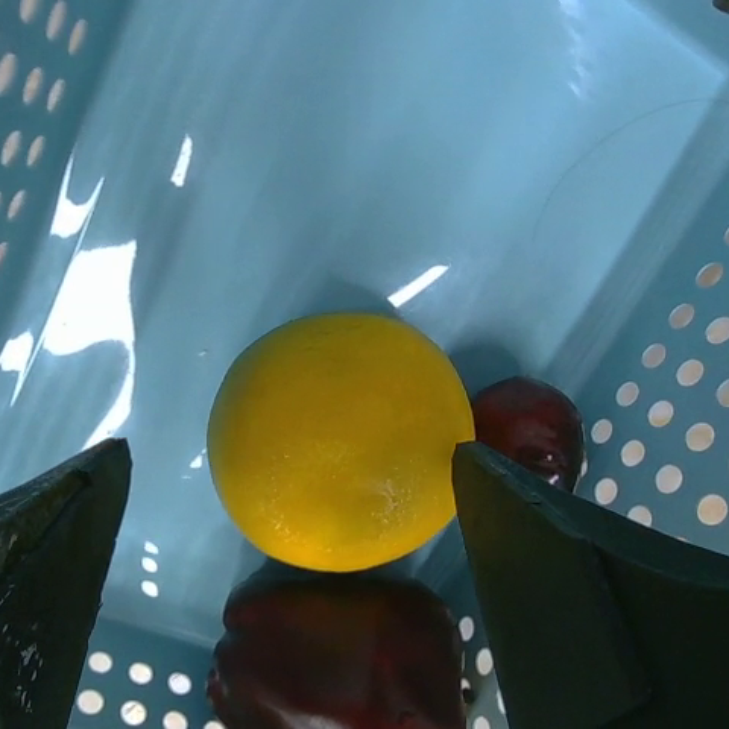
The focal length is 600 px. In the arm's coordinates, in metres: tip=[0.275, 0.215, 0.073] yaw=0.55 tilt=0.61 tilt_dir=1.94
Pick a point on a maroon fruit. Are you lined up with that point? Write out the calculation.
Maroon fruit: at (527, 421)
Where the gripper would land if lowered vertically: (291, 450)
Gap right in the picture ≈ 0.073 m
Gap up in the picture ≈ -0.003 m
Picture right, in the arm's axes = (cos(yaw), sin(yaw)) = (cos(0.55), sin(0.55)) = (0.853, 0.523)
Picture up, in the arm's axes = (-sin(yaw), cos(yaw)) = (-0.523, 0.853)
Move = gap right * picture right + gap up * picture up = 0.073 * (0.853, 0.523) + (-0.003) * (-0.523, 0.853) = (0.064, 0.036) m
Goal = tip + move = (0.275, 0.215) + (0.064, 0.036) = (0.339, 0.251) m
Distance to move = sqrt(0.064^2 + 0.036^2) = 0.073 m
Lined up (within 0.02 m)? 0.073 >= 0.02, so no
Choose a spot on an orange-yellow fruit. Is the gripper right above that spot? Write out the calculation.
Orange-yellow fruit: at (339, 421)
Where the gripper would land if lowered vertically: (291, 450)
Gap right in the picture ≈ 0.011 m
Gap up in the picture ≈ 0.007 m
Picture right, in the arm's axes = (cos(yaw), sin(yaw)) = (cos(0.55), sin(0.55)) = (0.853, 0.523)
Picture up, in the arm's axes = (-sin(yaw), cos(yaw)) = (-0.523, 0.853)
Move = gap right * picture right + gap up * picture up = 0.011 * (0.853, 0.523) + 0.007 * (-0.523, 0.853) = (0.006, 0.012) m
Goal = tip + move = (0.275, 0.215) + (0.006, 0.012) = (0.281, 0.227) m
Distance to move = sqrt(0.006^2 + 0.012^2) = 0.013 m
Lined up (within 0.02 m)? 0.013 < 0.02, so yes
